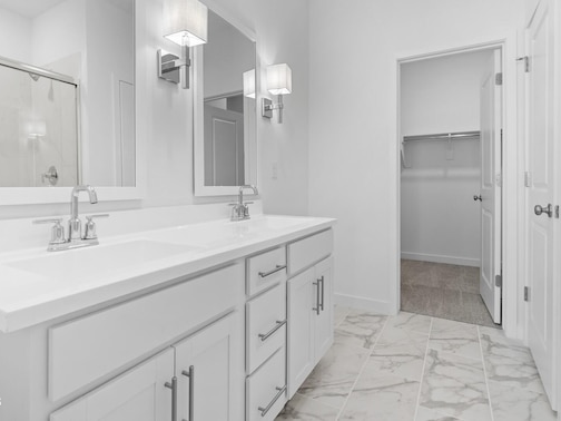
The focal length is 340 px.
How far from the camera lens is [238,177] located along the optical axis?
204 centimetres

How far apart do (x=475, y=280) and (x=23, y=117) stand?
3.94m

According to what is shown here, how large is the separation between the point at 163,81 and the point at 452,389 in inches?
79.0

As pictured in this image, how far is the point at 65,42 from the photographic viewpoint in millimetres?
1167

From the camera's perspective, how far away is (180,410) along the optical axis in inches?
33.2

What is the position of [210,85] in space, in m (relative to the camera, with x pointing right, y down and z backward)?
(-0.36, -0.66, -1.81)

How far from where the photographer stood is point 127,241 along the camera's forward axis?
1.21 m

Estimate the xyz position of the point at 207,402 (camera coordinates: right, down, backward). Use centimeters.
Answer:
(-20, 53, -95)

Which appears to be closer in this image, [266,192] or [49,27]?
[49,27]

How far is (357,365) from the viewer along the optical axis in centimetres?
192

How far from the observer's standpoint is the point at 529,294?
206 centimetres

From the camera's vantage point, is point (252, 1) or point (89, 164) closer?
point (89, 164)

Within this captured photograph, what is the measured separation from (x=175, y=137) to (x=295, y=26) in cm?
173

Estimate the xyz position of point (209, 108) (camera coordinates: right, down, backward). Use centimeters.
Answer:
(-37, -54, -181)

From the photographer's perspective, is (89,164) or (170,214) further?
(170,214)

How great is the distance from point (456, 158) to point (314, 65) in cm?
239

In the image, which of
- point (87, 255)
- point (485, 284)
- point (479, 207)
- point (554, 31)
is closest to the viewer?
point (87, 255)

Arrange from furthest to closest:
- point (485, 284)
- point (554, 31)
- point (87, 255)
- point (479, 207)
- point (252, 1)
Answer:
point (479, 207) → point (485, 284) → point (252, 1) → point (554, 31) → point (87, 255)

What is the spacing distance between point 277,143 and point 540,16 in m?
1.62

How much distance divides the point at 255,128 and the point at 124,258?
4.21 feet

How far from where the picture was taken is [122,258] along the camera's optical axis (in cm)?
117

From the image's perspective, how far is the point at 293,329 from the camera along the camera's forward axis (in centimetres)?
146

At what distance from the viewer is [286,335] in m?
1.41
